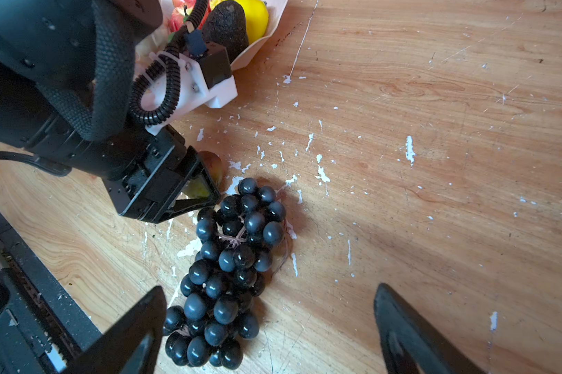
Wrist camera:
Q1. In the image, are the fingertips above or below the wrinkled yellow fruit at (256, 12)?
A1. Below

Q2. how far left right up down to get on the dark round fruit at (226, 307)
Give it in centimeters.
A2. Left by 3.4 centimetres / down by 7.9 centimetres

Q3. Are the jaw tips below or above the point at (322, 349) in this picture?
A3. Above

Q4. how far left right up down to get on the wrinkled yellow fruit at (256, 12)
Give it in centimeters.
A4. Left by 2.3 centimetres / up by 12.0 centimetres

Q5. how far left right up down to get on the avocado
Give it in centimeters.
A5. Left by 5.5 centimetres / up by 10.0 centimetres

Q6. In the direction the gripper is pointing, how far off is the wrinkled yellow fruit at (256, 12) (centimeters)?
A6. About 30.0 centimetres

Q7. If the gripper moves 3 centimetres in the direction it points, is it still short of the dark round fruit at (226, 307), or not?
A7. Yes

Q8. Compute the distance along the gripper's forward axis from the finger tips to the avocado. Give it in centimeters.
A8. About 23.3 centimetres

